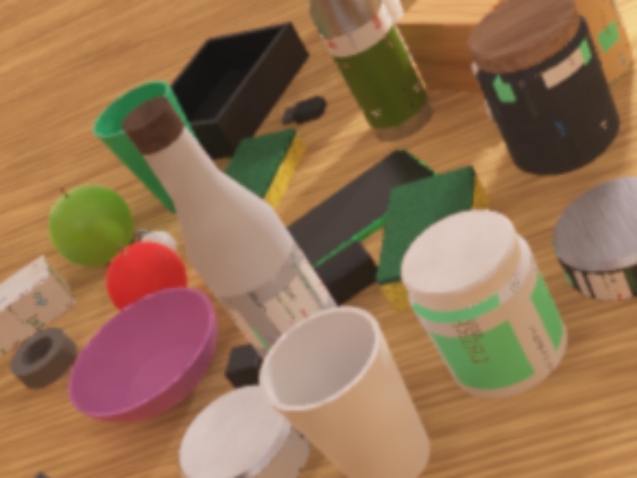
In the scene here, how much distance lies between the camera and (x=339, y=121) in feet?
3.141

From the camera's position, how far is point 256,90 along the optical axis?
1.022 meters

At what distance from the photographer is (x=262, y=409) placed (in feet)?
2.123

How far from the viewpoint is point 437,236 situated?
59.4 centimetres

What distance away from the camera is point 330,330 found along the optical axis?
591 millimetres

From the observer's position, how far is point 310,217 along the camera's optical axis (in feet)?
2.760

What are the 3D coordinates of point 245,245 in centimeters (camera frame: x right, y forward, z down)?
(-4.2, 59.3, 0.4)

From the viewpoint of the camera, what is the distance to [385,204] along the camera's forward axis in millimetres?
804

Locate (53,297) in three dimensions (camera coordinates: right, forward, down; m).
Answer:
(-0.238, 0.922, 0.054)

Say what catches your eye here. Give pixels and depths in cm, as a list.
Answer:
- jar (485, 304): 55.6 cm
- bottle (227, 232): 59.0 cm

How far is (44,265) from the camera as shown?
3.062 ft
